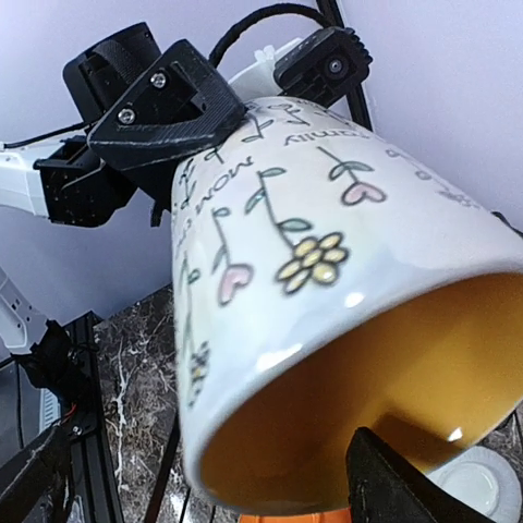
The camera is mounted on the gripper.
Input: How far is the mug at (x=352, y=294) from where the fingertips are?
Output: 71 millimetres.
